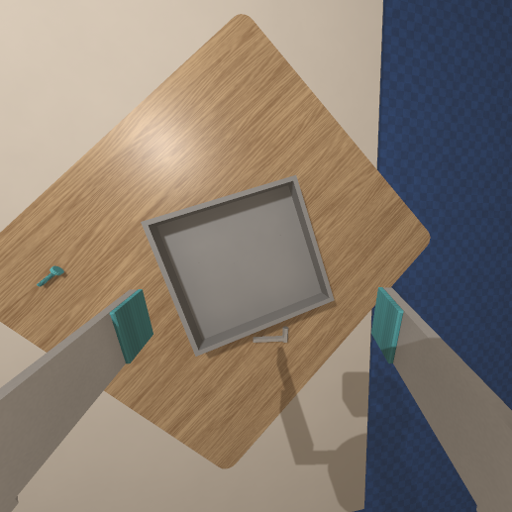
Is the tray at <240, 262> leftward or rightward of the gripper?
left
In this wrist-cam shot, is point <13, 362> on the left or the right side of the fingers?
left
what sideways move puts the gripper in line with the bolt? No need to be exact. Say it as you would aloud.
left: twenty-five centimetres
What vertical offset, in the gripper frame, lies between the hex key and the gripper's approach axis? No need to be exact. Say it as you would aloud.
down: sixteen centimetres
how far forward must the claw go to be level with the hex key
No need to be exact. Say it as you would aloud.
seventeen centimetres
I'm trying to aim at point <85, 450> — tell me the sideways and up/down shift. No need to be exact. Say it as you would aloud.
left: twenty-four centimetres, then down: twenty-eight centimetres
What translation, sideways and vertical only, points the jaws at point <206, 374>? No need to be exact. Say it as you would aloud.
left: nine centimetres, then down: twenty-one centimetres
